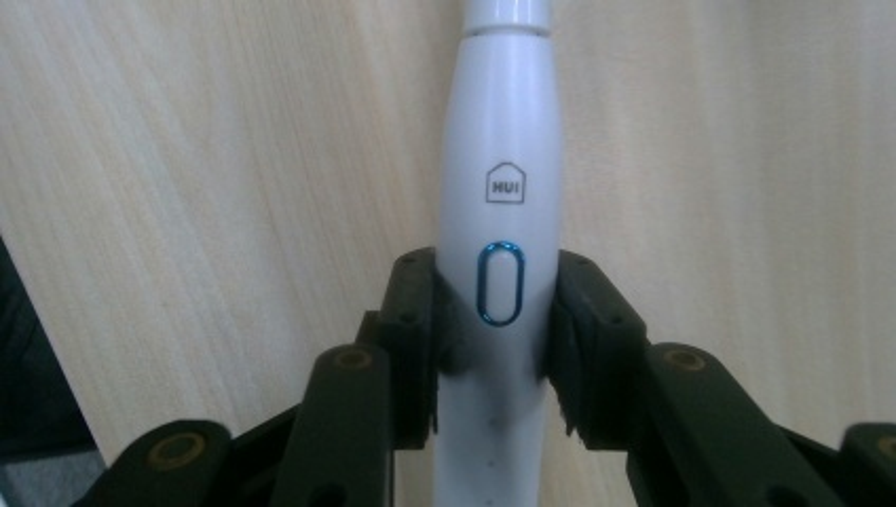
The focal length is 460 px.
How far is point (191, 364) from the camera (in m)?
0.137
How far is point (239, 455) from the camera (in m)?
0.062
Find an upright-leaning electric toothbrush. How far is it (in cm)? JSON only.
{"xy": [501, 157], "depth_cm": 8.1}
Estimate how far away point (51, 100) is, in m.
0.119
